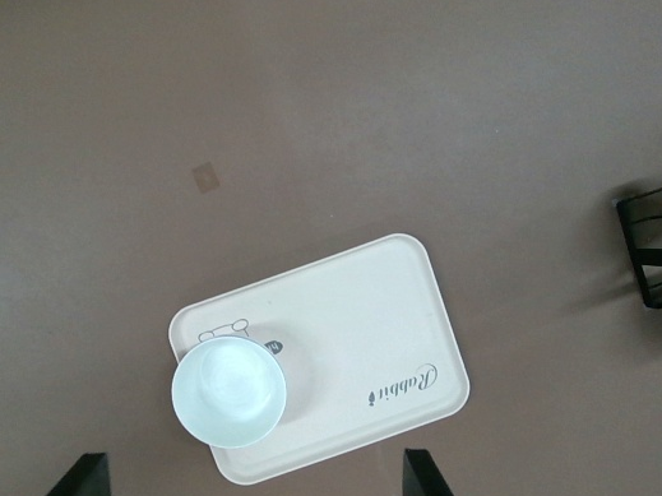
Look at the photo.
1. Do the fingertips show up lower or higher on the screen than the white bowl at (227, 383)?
lower
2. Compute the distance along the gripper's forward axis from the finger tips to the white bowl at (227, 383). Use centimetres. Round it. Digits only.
38
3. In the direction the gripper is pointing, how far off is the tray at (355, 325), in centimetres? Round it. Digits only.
40
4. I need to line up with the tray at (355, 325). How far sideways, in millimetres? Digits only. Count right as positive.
84
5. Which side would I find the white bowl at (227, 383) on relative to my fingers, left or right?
left
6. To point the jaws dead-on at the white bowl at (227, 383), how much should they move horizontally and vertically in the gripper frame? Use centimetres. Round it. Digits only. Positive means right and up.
[-6, -9]
